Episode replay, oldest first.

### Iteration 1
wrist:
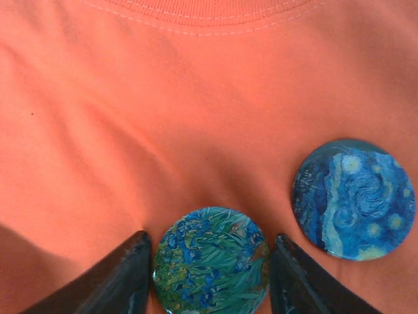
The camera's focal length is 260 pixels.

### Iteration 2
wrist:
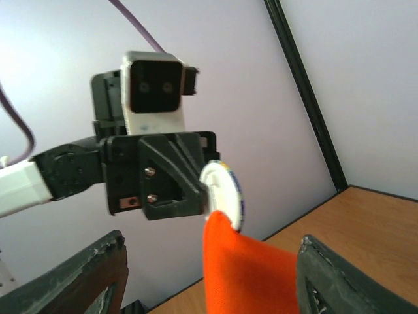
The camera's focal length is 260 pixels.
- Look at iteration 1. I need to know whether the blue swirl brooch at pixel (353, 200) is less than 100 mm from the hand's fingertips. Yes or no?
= Yes
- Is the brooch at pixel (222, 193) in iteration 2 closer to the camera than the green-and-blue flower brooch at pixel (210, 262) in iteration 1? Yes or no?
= No
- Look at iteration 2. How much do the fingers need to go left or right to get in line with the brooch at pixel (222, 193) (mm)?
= right: 5
